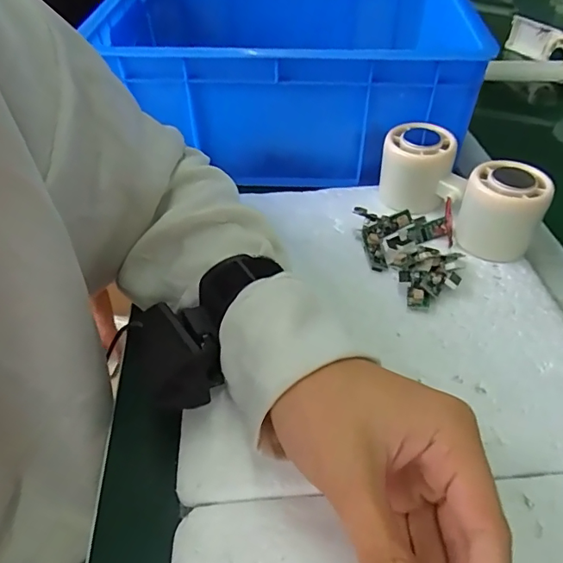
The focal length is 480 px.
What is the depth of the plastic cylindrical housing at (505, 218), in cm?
35.5
